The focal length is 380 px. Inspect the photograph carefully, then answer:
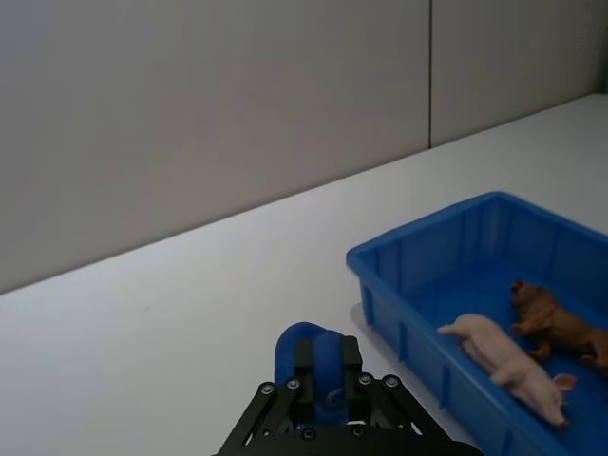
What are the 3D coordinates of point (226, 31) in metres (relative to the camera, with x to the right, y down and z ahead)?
(-0.091, -0.220, 0.430)

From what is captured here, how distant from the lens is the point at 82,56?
37.5cm

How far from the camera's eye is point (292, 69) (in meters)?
0.482

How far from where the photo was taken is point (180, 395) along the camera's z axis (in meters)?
0.295

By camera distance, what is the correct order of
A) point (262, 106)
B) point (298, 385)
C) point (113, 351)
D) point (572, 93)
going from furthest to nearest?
point (572, 93)
point (262, 106)
point (113, 351)
point (298, 385)

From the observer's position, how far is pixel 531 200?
473mm

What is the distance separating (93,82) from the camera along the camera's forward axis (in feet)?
1.273

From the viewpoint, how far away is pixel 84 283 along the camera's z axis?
1.409 feet

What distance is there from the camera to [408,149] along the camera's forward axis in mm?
627

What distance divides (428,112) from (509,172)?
0.160 metres

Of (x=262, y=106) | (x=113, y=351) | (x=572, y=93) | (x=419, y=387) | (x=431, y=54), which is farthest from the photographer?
(x=572, y=93)

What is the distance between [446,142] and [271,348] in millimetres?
501

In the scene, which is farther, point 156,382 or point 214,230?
point 214,230

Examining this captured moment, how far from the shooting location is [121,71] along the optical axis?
15.57 inches

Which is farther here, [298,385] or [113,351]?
[113,351]

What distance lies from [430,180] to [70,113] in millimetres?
462

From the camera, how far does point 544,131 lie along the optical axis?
2.135 feet

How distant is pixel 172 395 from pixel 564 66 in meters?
0.828

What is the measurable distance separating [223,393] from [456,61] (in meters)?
0.580

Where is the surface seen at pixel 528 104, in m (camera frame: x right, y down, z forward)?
(0.421, -0.224, 0.701)

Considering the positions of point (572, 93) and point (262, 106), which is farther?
point (572, 93)

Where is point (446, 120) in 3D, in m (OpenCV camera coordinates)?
(0.241, -0.174, 0.635)

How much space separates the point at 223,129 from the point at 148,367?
288 mm
